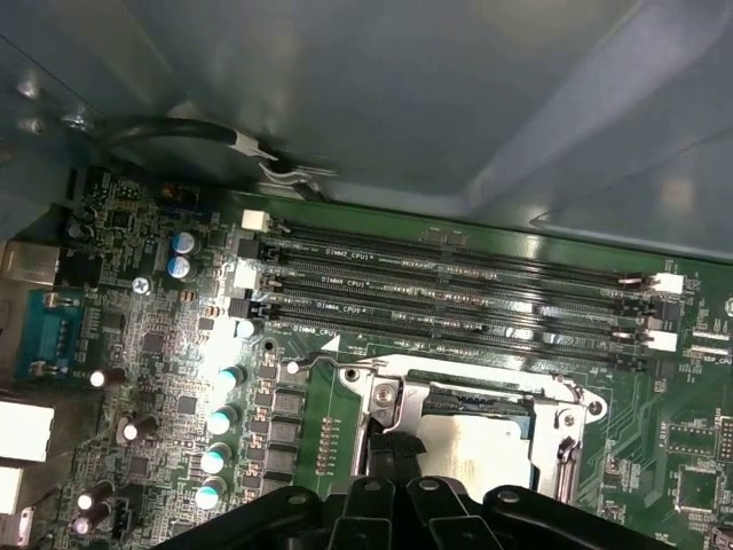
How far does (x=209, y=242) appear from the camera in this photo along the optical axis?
0.559ft

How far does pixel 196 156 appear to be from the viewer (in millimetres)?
140

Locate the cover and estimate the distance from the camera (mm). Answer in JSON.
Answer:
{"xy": [419, 397], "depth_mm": 163}

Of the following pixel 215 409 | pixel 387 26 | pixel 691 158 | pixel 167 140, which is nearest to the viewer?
pixel 387 26

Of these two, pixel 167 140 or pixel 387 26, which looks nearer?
pixel 387 26

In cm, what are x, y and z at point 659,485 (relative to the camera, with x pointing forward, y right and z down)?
(17.4, 11.4, 7.9)

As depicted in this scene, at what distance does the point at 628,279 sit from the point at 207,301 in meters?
0.158

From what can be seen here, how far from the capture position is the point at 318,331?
0.171 metres

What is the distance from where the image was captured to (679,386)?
17.6 centimetres

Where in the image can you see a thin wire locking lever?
[323, 358]

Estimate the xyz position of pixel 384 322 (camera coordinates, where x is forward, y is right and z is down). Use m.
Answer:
(0.171, 0.008, 0.016)

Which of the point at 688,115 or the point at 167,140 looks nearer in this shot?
the point at 688,115

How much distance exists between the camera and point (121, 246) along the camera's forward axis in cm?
16.9

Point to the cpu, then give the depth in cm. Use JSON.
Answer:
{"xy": [481, 450], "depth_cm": 16.6}

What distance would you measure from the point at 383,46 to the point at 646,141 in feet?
0.179

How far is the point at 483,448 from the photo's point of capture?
0.166 meters

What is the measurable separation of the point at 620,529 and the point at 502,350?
0.080 meters

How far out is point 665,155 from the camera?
3.67 inches

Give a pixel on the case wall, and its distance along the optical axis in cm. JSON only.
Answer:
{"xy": [401, 104], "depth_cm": 9.7}

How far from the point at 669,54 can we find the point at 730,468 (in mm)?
183

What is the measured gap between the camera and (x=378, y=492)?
0.369ft
